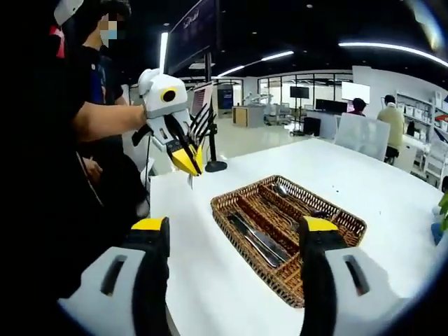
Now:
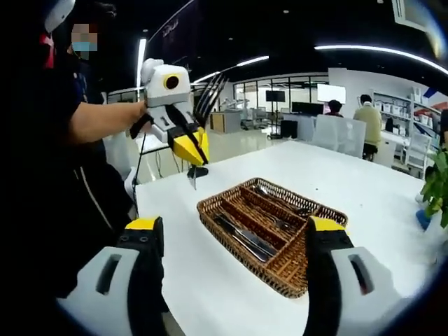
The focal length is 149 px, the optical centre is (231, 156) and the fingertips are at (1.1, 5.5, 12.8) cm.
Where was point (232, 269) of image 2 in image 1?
[241, 273]
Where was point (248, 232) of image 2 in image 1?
[261, 234]
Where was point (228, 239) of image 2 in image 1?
[239, 240]
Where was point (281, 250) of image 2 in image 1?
[294, 256]
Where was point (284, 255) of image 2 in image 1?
[296, 262]
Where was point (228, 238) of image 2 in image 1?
[239, 238]
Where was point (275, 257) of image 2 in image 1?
[287, 263]
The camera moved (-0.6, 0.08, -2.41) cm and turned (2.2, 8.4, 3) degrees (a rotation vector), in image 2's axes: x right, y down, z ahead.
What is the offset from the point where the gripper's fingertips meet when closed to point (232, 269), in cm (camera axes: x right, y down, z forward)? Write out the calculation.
Match in image 1: (241, 273)
Lens distortion: noticeable, but triangulation still works here
Corrected for the turn = (241, 273) rotated by (-2.2, -8.4, -3) degrees = (226, 282)
Disparity in y = 282 − 269 = 13 px
Pixels from centre = 282 − 156 = 126 px
Depth = (focal length × move down − pixels from centre × move ahead) / disparity = (149 × 0.08 − 126 × (-2.41)) / 13 = (11.92 − (-303.66)) / 13 = 315.58 / 13 = 24.3 cm
Right of the camera ≈ 0.2 cm
Down from the camera ≈ 23.8 cm
From the fingertips = (right, down, depth) − fingertips = (0.2, 23.8, 24.3) − (1.1, 5.5, 12.8) = (-0.9, 18.3, 11.5) cm
Would the fingertips close on that exact spot? no
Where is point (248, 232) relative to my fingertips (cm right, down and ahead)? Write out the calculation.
Match in image 1: (261, 234)
Lens distortion: too large to triangulate
Depth by eye ≈ 33.9 cm
Right of the camera ≈ 4.2 cm
Down from the camera ≈ 19.5 cm
From the fingertips = (right, down, depth) − fingertips = (4.2, 19.5, 33.9) − (1.1, 5.5, 12.8) = (3.1, 14.0, 21.1) cm
Would the fingertips close on that exact spot? no
